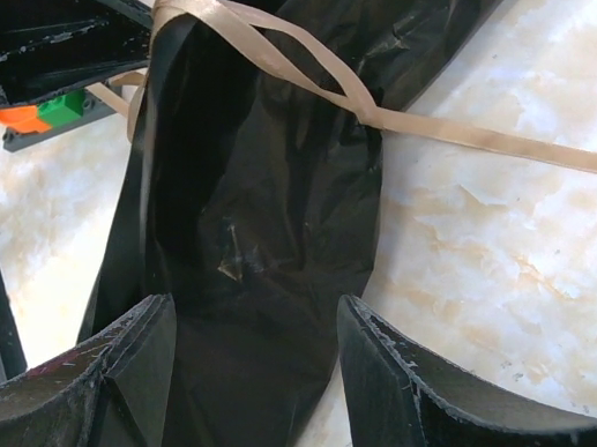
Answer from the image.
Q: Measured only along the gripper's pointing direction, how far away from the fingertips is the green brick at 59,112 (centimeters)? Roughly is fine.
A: 26 centimeters
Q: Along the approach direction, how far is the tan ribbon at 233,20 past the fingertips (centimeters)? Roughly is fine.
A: 10 centimeters
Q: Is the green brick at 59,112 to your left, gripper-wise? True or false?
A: True
